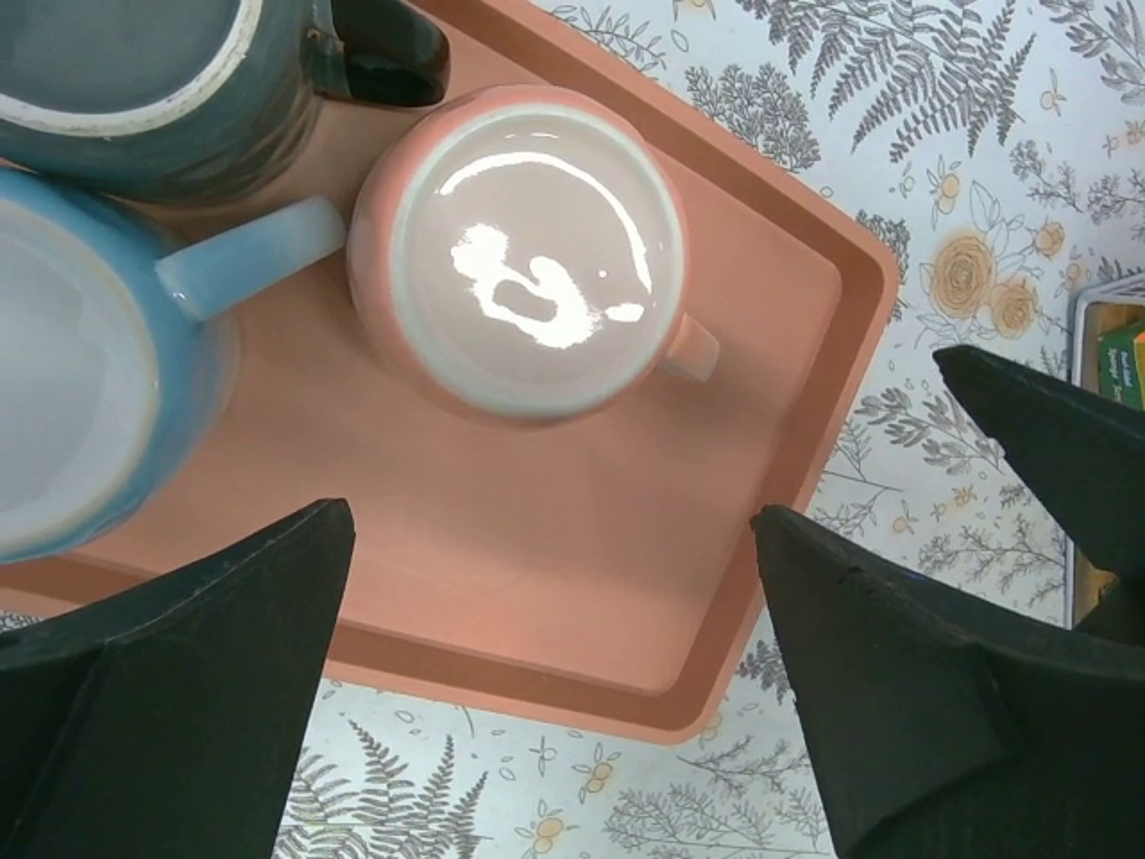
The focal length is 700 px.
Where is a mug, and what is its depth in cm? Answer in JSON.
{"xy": [519, 242], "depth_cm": 16.0}
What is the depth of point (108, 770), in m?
0.071
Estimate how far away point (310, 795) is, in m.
0.291
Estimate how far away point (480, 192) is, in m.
0.155
